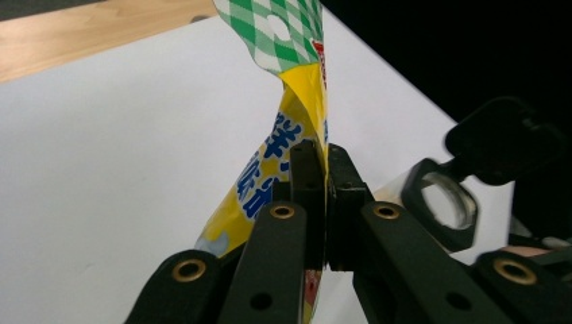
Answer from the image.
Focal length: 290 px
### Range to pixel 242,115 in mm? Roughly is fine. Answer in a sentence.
As far as I can tell, pixel 242,115 is 323 mm from the camera.

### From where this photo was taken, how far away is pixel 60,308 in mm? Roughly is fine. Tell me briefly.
The picture puts pixel 60,308 at a depth of 182 mm.

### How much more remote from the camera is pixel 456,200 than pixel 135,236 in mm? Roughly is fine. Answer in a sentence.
The offset in depth of pixel 456,200 relative to pixel 135,236 is 63 mm.

